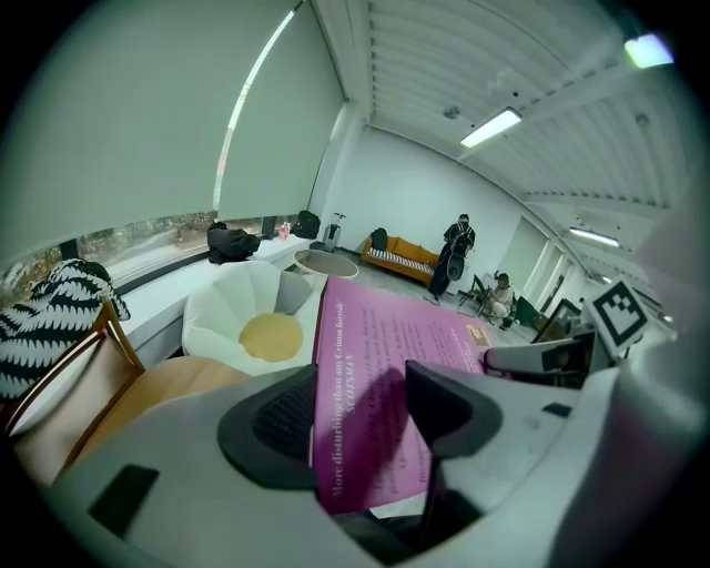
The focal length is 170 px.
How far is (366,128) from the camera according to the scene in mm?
2614

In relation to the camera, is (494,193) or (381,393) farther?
(494,193)

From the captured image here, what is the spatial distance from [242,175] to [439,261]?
3.134 m

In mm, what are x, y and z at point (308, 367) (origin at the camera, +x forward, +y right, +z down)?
(85, -27, 47)

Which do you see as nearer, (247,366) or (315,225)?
(247,366)

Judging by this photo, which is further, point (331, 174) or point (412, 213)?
point (412, 213)

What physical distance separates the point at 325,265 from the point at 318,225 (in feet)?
3.050

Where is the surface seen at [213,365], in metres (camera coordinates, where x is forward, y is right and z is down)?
(0.386, -0.437, 0.249)

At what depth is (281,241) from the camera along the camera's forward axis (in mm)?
1800

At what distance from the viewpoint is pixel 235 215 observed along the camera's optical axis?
40.13 inches

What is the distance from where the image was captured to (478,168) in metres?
2.587

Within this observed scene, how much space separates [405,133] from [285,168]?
2.720 m

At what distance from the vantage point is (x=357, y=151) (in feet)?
9.213

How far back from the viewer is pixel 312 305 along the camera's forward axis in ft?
3.701

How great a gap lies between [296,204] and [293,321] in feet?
5.466

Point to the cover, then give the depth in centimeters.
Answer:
[372,377], 9.5 centimeters

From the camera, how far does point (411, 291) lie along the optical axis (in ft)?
9.305

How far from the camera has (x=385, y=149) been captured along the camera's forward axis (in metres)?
2.765
